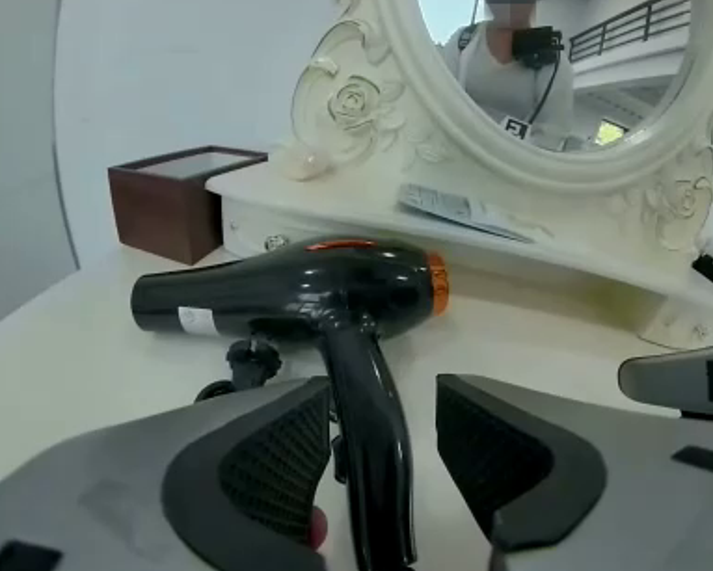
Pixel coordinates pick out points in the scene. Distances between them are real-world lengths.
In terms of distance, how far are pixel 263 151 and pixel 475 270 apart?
36.1 cm

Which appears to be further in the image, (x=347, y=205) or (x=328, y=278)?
(x=347, y=205)

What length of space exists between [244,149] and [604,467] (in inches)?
18.93

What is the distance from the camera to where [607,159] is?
25.1cm

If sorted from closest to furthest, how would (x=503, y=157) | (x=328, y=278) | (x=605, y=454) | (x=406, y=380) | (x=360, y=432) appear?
1. (x=605, y=454)
2. (x=360, y=432)
3. (x=328, y=278)
4. (x=406, y=380)
5. (x=503, y=157)

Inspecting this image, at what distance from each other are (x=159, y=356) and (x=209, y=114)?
14.76 inches

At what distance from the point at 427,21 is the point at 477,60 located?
0.08m

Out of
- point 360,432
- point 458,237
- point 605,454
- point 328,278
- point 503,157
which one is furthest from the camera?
point 503,157

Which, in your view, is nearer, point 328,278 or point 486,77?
point 328,278

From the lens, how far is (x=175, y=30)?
0.987ft

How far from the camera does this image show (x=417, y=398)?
198 mm

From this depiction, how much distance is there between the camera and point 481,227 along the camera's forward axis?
249 millimetres

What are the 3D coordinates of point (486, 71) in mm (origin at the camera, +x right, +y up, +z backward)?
(156, 257, -258)

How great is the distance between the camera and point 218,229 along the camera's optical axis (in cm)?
31.2

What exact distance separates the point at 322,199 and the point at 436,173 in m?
0.16

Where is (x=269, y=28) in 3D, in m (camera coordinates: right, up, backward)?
(-0.130, 0.345, -0.284)

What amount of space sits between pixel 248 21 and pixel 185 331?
411 millimetres

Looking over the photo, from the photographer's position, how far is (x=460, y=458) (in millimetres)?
83

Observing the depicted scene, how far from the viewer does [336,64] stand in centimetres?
27.2

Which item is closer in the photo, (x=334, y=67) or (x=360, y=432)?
(x=360, y=432)

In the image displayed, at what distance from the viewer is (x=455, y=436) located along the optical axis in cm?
8.5

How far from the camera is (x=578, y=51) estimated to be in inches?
8.48

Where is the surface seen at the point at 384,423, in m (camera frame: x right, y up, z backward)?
(0.013, -0.069, -0.135)
